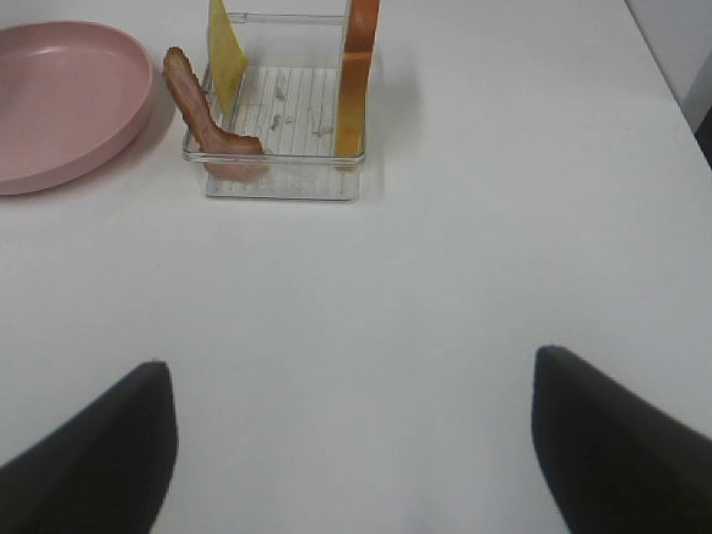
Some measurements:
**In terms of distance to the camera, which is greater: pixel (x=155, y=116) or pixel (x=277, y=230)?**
pixel (x=155, y=116)

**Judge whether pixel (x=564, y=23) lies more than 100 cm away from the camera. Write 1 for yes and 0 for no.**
0

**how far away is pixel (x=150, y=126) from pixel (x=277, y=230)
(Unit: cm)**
16.5 cm

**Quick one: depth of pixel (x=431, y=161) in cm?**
50.1 cm

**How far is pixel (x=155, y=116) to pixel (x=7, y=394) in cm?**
26.2 cm

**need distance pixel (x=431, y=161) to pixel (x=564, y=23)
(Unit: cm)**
25.2 cm

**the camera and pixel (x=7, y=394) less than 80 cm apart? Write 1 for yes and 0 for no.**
1

